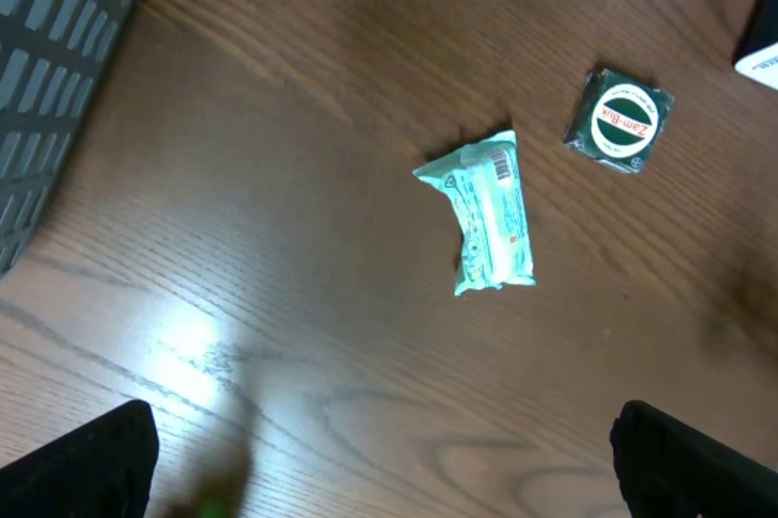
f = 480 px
how far should the hand go to the side and up or down to be in front of the grey slotted basket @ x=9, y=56
Measure in inches.
=> 6.2 inches left / 2.5 inches up
Along the approach direction, how far is the grey slotted basket past the fingertips (inches)?
=> 5.8 inches
